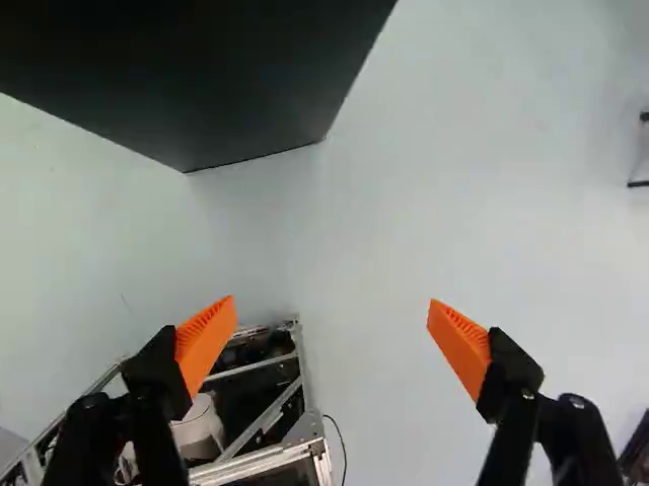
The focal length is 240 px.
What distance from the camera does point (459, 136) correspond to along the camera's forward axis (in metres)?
0.933

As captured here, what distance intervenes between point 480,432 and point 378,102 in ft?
4.989

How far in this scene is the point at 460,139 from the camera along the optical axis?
3.071ft

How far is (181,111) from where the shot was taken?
0.408 meters

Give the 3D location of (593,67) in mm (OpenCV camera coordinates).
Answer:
(1165, -836, 1027)

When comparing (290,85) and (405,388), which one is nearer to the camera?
(290,85)

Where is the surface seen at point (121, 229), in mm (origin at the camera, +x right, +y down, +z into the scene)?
(-651, -72, 733)

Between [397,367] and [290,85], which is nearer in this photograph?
[290,85]

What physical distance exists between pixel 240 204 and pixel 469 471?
1606mm

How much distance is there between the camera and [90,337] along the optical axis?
751 millimetres

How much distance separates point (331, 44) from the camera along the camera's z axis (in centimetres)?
34.0

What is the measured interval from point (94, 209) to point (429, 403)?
142.8 centimetres

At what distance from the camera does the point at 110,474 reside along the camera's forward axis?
9.0 centimetres

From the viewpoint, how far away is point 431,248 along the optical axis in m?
0.965

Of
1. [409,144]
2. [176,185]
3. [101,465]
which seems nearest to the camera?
[101,465]

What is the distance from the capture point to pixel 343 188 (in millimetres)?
857

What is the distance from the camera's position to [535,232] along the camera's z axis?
1.076m

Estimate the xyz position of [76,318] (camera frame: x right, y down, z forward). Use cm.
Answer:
(-80.3, 20.5, 73.6)

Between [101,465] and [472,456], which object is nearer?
[101,465]

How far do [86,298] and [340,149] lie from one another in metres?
0.939

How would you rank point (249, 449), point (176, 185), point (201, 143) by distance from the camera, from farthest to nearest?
point (176, 185)
point (201, 143)
point (249, 449)

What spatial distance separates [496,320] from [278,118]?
1185 millimetres

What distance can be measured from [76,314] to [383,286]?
1.016 m
